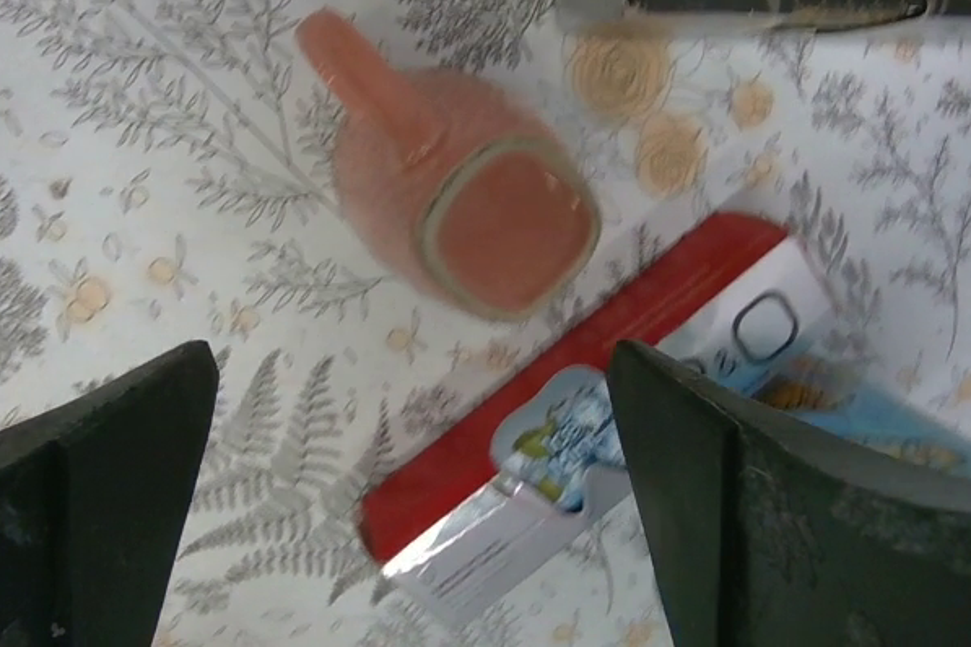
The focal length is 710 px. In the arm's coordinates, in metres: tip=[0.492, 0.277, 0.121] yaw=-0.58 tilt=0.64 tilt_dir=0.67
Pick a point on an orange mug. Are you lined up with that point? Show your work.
Orange mug: pixel (462, 192)
Where the gripper would land, going straight down: (344, 238)
Gap right in the picture ~ 0.016 m
Gap up in the picture ~ 0.030 m
Picture right, in the arm's axes = (cos(yaw), sin(yaw)) = (cos(-0.58), sin(-0.58)) = (0.836, -0.548)
Picture up, in the arm's axes = (-sin(yaw), cos(yaw)) = (0.548, 0.836)
Move = gap right * picture right + gap up * picture up = 0.016 * (0.836, -0.548) + 0.030 * (0.548, 0.836) = (0.030, 0.016) m
New position = tip + move = (0.492, 0.277) + (0.030, 0.016) = (0.522, 0.293) m
Distance to move = sqrt(0.030**2 + 0.016**2) = 0.034 m
Lined up (within 0.02 m)? 0.034 >= 0.02, so no
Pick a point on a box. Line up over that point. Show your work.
Box: pixel (487, 504)
Where the gripper would land, going straight down: (344, 238)
Gap right in the picture ~ 0.042 m
Gap up in the picture ~ -0.090 m
Picture right, in the arm's axes = (cos(yaw), sin(yaw)) = (cos(-0.58), sin(-0.58)) = (0.836, -0.548)
Picture up, in the arm's axes = (-sin(yaw), cos(yaw)) = (0.548, 0.836)
Move = gap right * picture right + gap up * picture up = 0.042 * (0.836, -0.548) + (-0.090) * (0.548, 0.836) = (-0.014, -0.098) m
New position = tip + move = (0.492, 0.277) + (-0.014, -0.098) = (0.478, 0.179) m
Distance to move = sqrt((-0.014)**2 + (-0.098)**2) = 0.099 m
Lined up already (within 0.02 m)? 0.099 >= 0.02, so no
